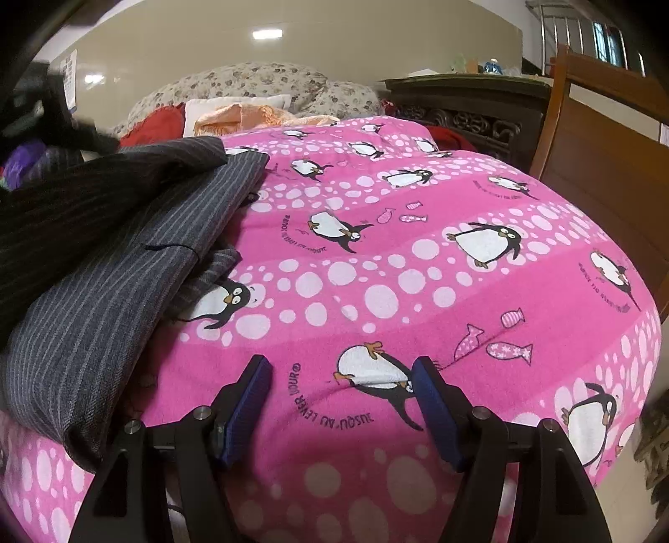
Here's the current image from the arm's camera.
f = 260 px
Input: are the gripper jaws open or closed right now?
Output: The jaws are open.
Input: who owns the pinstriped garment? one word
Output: Unknown
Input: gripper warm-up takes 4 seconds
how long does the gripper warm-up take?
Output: It takes 4 seconds.
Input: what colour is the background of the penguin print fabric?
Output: It's pink.
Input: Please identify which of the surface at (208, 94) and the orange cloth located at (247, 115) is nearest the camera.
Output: orange cloth located at (247, 115)
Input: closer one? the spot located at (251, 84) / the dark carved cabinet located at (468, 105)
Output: dark carved cabinet
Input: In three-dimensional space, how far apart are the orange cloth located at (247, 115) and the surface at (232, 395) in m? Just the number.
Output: 0.778
